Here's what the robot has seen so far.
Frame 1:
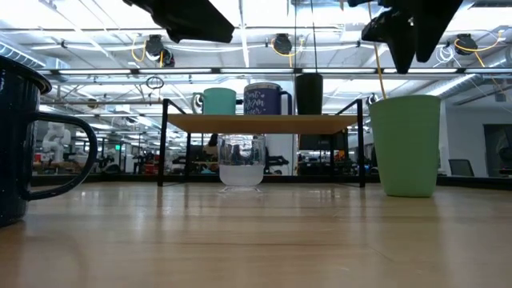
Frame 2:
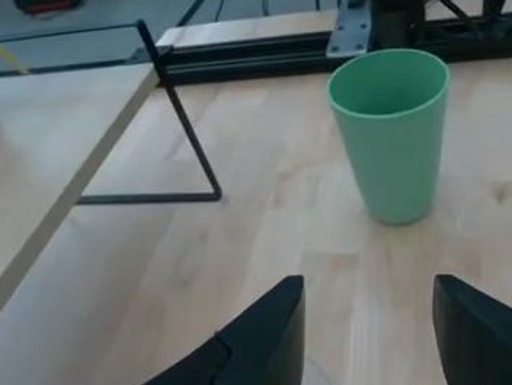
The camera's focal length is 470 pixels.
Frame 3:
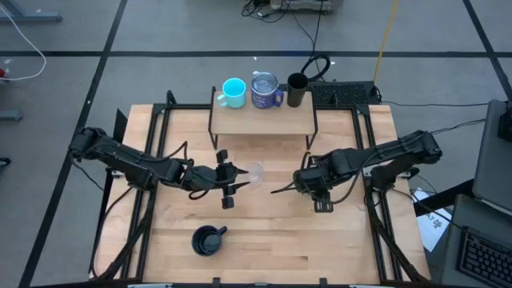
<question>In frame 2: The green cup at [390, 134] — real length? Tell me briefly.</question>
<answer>Probably 13.2 cm.</answer>
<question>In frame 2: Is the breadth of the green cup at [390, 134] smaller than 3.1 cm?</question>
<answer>no</answer>
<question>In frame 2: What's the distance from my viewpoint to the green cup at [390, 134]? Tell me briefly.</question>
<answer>It's about 31.1 cm away.</answer>
